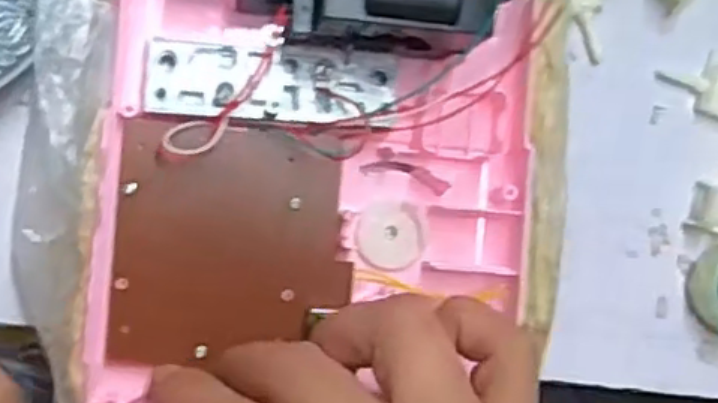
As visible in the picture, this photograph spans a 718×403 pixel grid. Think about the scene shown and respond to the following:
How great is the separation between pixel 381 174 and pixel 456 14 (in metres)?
0.061

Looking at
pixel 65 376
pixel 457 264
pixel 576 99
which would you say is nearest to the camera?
pixel 65 376

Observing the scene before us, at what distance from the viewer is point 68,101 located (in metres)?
0.251

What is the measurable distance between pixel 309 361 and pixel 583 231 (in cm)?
15.2

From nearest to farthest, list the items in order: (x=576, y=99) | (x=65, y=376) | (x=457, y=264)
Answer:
(x=65, y=376)
(x=457, y=264)
(x=576, y=99)

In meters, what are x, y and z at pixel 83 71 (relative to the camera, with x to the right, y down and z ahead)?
(-0.083, -0.039, 0.253)

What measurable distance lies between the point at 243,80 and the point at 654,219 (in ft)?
0.568

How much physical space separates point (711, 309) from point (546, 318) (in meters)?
0.090

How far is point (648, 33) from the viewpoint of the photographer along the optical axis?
13.49 inches

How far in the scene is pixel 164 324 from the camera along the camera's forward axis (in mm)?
259

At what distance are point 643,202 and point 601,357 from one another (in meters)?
0.061

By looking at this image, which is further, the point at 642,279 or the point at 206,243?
the point at 642,279

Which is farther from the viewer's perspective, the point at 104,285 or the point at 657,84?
the point at 657,84

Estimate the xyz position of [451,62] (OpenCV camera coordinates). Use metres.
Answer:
(0.029, -0.044, 0.281)

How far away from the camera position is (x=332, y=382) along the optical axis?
8.82 inches

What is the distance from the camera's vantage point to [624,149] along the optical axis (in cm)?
34.3

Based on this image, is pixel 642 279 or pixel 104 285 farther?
pixel 642 279

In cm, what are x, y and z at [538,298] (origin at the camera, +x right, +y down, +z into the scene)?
(5.6, 3.1, 28.2)

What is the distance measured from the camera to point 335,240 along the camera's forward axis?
0.271 m

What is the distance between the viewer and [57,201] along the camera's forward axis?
25.2cm

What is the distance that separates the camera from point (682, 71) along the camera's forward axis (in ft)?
1.132

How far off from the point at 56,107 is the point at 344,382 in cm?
11.7

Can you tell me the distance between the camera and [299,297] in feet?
0.877
